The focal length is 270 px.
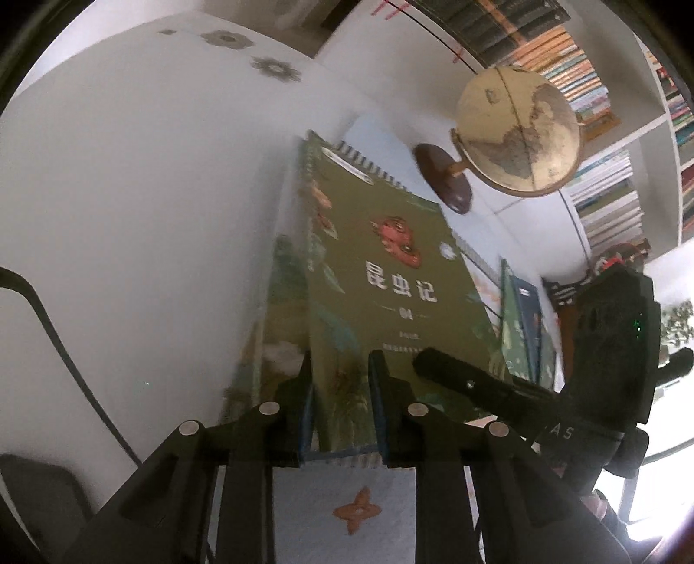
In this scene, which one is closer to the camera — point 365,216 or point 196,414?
point 196,414

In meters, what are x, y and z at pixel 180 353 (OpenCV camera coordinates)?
(-0.091, 0.036, 0.124)

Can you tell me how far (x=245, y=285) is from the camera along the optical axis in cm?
16.1

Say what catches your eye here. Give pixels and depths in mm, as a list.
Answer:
- globe [520,130]: 213 mm
- green book [390,278]: 177 mm
- white wall panel [130,195]: 128 mm

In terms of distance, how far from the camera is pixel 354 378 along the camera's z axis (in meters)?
0.123

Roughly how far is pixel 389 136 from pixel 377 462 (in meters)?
0.399

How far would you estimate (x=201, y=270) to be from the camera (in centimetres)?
14.7

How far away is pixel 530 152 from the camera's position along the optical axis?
22.3 centimetres

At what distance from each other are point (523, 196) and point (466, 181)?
0.114m

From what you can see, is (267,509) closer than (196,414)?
Yes

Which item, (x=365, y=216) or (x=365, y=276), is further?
(x=365, y=216)

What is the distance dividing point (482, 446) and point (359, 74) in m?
0.499

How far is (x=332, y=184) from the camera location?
184mm

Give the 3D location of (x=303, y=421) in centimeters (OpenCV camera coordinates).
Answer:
(-1.3, 4.2, 7.6)

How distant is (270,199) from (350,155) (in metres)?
0.126

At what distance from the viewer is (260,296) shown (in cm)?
16.4

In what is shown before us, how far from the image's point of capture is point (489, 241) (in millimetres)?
426

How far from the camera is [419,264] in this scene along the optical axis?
0.662ft
